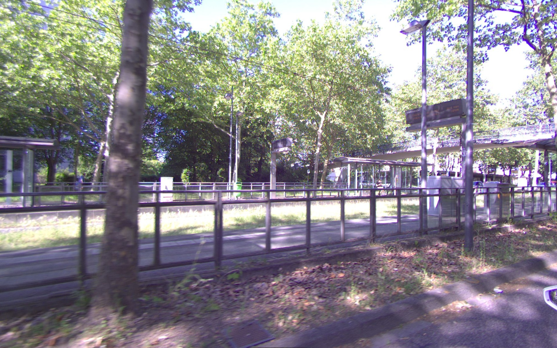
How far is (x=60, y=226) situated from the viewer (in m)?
7.26

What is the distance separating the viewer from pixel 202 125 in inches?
1347

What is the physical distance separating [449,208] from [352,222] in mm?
2230

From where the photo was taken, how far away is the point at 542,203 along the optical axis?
9388mm

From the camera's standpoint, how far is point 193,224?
8.33 meters

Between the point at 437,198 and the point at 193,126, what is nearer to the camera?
the point at 437,198

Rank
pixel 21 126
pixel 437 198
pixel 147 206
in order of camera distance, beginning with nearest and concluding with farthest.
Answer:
pixel 147 206 < pixel 437 198 < pixel 21 126

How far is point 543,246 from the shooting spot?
5665mm

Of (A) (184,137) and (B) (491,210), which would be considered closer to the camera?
(B) (491,210)

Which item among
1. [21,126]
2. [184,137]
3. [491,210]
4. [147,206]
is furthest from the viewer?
[184,137]

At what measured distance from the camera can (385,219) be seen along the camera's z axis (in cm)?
757

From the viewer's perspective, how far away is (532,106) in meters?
37.6

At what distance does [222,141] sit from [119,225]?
29.0 meters

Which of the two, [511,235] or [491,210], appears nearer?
[511,235]

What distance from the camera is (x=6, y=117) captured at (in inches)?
1053

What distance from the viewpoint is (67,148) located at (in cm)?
3604

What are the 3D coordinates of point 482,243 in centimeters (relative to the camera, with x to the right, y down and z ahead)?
(410, 132, 579)

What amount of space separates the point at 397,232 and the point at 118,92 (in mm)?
5375

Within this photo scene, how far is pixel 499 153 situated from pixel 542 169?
206 ft

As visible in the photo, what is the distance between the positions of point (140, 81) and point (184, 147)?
3362 centimetres

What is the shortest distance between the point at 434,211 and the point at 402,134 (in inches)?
2457

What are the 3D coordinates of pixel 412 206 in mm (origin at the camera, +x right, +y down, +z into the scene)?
(6344, 1405, 13782)

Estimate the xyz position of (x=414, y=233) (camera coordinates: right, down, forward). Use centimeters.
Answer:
(281, 114, 597)
